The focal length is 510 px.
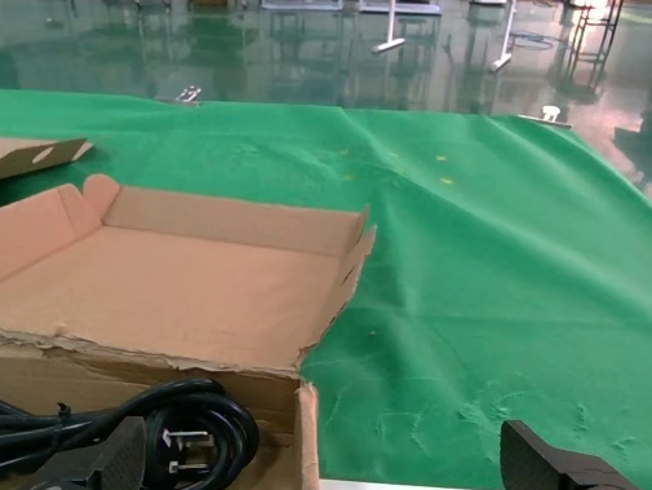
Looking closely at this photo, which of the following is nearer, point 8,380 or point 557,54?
point 8,380

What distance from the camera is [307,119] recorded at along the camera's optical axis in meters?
0.666

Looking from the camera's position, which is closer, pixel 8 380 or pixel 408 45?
pixel 8 380

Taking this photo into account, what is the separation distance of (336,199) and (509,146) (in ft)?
0.825

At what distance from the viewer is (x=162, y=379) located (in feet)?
0.888

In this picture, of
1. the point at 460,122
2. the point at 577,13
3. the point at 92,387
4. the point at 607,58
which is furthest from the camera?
the point at 577,13

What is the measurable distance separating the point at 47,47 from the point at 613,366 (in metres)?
4.001

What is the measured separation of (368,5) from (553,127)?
3.929 metres

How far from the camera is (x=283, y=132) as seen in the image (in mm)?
629

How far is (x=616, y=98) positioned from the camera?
2648mm

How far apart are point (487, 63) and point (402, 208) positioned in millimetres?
2952

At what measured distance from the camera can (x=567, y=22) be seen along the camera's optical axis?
3.963 m

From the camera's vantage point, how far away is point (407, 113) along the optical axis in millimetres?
699

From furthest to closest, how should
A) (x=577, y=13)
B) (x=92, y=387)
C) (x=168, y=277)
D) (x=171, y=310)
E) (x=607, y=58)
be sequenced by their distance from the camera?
(x=577, y=13) → (x=607, y=58) → (x=168, y=277) → (x=171, y=310) → (x=92, y=387)

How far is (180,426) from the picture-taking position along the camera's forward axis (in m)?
0.255

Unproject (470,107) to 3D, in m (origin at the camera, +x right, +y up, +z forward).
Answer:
(0.720, 0.684, 2.522)

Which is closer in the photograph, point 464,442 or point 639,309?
point 464,442

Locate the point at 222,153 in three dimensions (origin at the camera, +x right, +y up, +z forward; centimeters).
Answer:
(-11.9, 10.6, 57.5)

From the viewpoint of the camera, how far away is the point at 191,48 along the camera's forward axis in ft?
10.973

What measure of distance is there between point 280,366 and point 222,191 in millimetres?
282

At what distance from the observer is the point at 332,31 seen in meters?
3.680

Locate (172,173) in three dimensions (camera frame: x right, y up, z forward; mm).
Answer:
(-165, 76, 533)

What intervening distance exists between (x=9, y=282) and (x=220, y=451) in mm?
205
